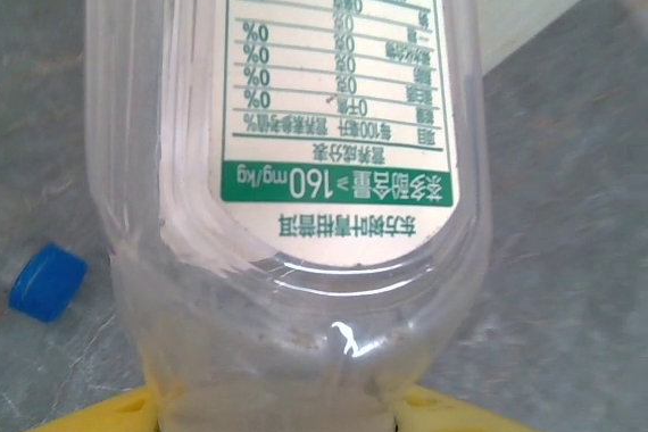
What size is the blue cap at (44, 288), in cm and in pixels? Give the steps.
Actual span ≈ 2.9 cm
Edge pixels: (28, 315), (67, 251)
Span in pixels = √((67 − 28)² + (315 − 251)²) = 75 px
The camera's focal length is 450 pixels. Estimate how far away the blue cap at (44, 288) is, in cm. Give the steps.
Depth = focal length × actual span ÷ span in pixels = 450 × 2.9 ÷ 75 = 17.4 cm
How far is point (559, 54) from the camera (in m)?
0.39
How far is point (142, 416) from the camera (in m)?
0.07
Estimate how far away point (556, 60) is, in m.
0.38
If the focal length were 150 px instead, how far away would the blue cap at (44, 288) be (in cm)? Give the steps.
Depth = focal length × actual span ÷ span in pixels = 150 × 2.9 ÷ 75 = 5.8 cm
